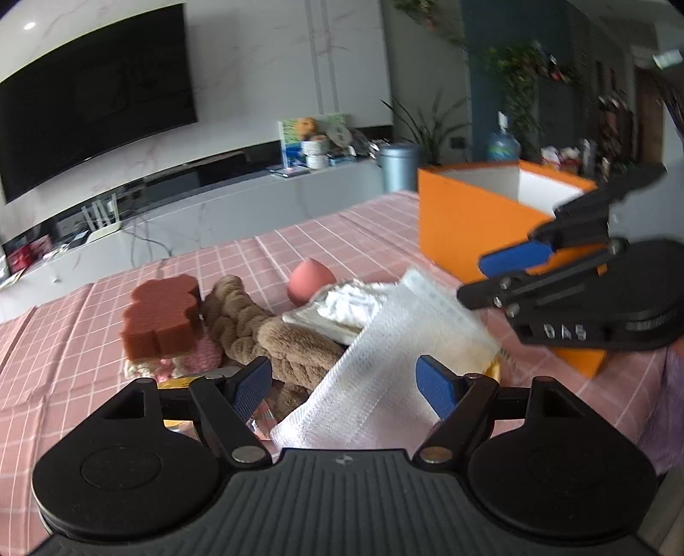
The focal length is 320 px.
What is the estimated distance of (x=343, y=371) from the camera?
0.182 m

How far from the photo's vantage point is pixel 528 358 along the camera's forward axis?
0.246 m

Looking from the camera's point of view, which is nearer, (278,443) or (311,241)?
(278,443)

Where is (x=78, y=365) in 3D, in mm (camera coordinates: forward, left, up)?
(297, 343, -105)

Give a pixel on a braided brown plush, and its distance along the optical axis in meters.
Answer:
(274, 338), 0.200 meters

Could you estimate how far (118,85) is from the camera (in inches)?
39.32

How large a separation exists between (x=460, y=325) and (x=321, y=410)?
0.097m

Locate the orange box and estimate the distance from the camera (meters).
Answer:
(470, 222), 0.301 meters

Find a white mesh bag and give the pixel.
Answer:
(385, 368)

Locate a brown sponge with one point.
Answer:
(161,316)

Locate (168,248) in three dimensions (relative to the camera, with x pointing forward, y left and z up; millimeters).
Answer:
(1347, 826, 168)

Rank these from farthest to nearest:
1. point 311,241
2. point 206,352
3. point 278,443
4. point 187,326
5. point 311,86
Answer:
point 311,86
point 311,241
point 206,352
point 187,326
point 278,443

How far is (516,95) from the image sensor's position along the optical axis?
189.6 cm

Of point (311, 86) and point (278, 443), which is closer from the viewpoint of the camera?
point (278, 443)

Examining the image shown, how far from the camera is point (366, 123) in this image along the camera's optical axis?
1.744m

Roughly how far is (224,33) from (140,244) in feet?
3.793

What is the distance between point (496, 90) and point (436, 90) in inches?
24.53

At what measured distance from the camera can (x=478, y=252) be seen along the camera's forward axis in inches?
11.97

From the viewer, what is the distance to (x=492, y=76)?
1889mm

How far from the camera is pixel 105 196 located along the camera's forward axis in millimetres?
1288

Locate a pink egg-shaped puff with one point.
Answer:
[309, 287]

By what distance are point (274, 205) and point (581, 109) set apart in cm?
297.6
